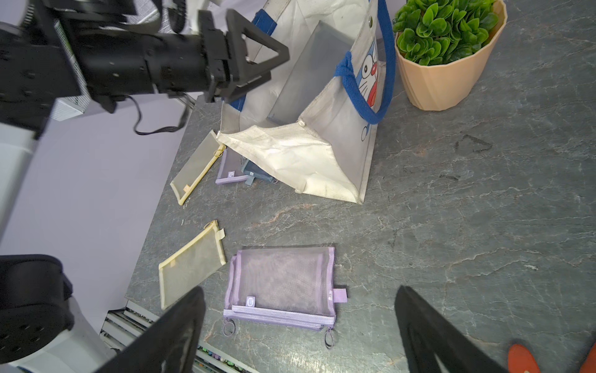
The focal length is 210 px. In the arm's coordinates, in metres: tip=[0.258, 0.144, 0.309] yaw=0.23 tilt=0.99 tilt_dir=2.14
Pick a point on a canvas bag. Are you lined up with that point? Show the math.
Canvas bag: pixel (315, 153)
Spot straight below the gripper: (383, 292)
Error right in the picture ~ -0.045 m
Error up in the picture ~ 0.165 m
Picture right, in the arm's axes = (cos(yaw), sin(yaw)) = (cos(0.23), sin(0.23)) = (0.974, 0.228)
Picture up, in the arm's axes = (-sin(yaw), cos(yaw)) = (-0.228, 0.974)
Move = error right * picture right + error up * picture up = -0.045 * (0.974, 0.228) + 0.165 * (-0.228, 0.974) = (-0.081, 0.150) m
Target = tip + move = (0.258, 0.144) + (-0.081, 0.150) = (0.177, 0.294) m
Length of the move = sqrt((-0.081)**2 + 0.150**2) = 0.170 m
Lined up (within 0.02 m)? 0.170 >= 0.02, so no
